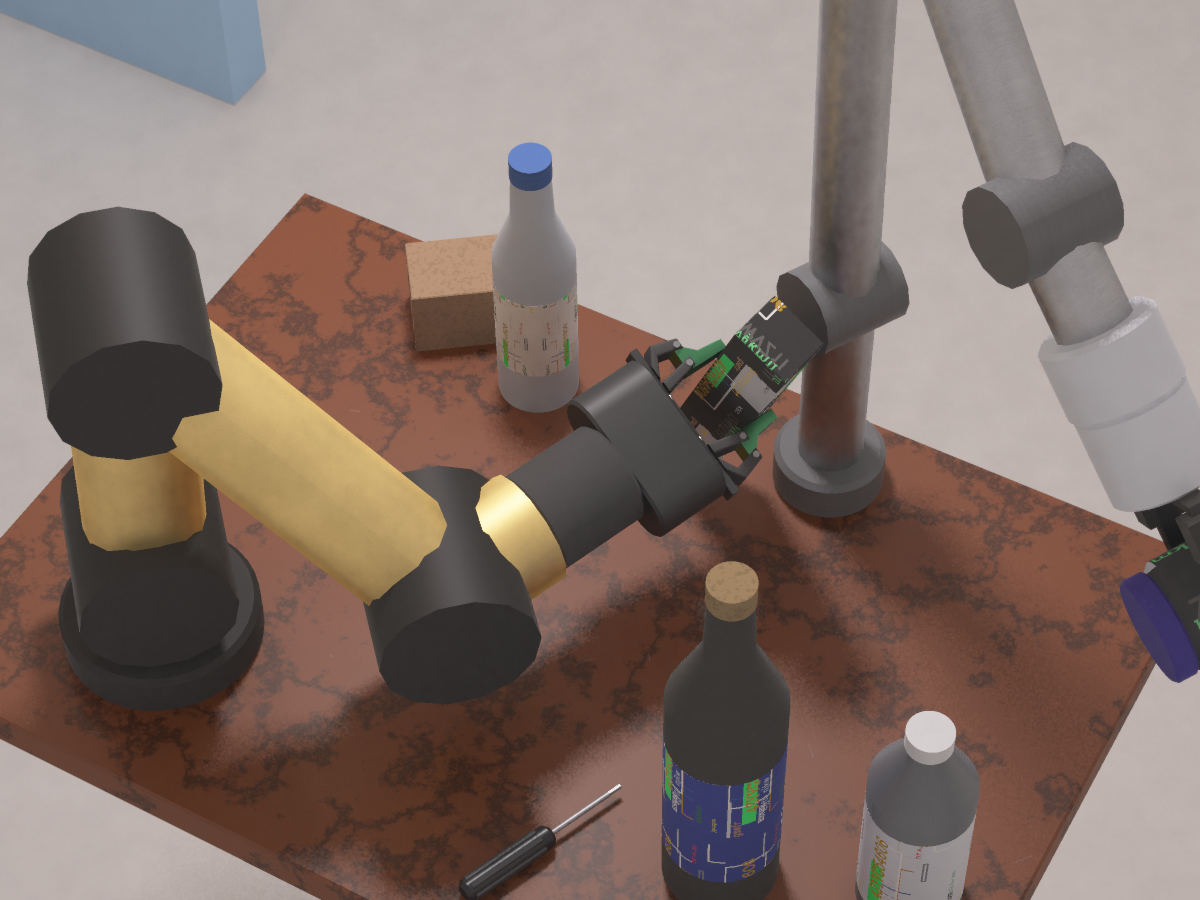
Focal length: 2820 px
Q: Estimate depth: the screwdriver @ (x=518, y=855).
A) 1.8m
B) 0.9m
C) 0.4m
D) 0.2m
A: A)
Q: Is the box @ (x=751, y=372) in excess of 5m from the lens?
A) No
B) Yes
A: A)
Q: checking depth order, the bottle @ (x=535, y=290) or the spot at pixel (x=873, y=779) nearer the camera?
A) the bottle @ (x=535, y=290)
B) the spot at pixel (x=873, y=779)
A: B)
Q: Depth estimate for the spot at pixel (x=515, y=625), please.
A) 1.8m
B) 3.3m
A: A)
